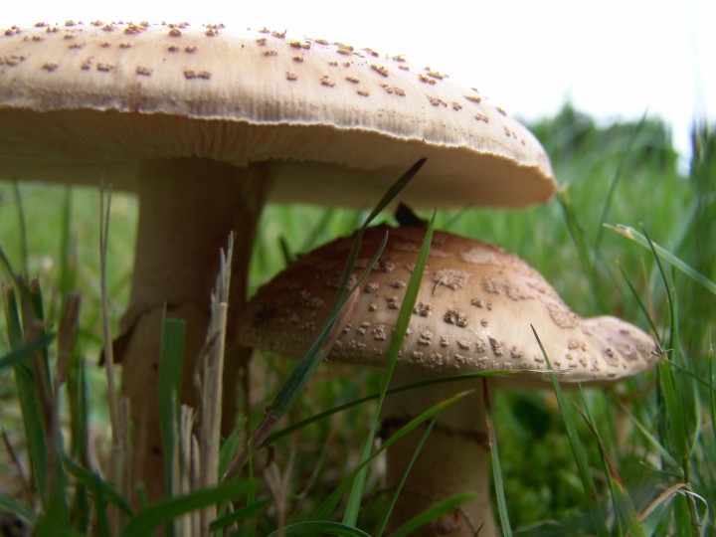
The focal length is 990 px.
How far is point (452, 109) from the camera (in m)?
0.185
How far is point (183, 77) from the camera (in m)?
0.169
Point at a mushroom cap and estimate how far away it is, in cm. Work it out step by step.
Position in the image: (444, 313)
Opposite edges: (259, 289), (652, 340)
Size in pixels = √((652 − 259)² + (340 − 289)²) = 396 px
Physical size ≈ 8.0 cm
Distance = focal length × physical size ÷ size in pixels = 990 × 8.0 ÷ 396 = 20.0 cm
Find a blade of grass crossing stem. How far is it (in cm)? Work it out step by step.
Position in the image: (388, 369)
Opposite edges: (349, 524), (433, 214)
Size in pixels = √((433 − 349)² + (524 − 214)²) = 321 px
Physical size ≈ 5.8 cm
Distance = focal length × physical size ÷ size in pixels = 990 × 5.8 ÷ 321 = 17.9 cm
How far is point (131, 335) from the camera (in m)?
0.234
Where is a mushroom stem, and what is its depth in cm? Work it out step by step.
Position in the image: (184, 284)
Opposite edges: (148, 493), (211, 162)
Size in pixels = √((211 − 148)² + (493 − 162)²) = 337 px
Physical size ≈ 7.9 cm
Distance = focal length × physical size ÷ size in pixels = 990 × 7.9 ÷ 337 = 23.2 cm
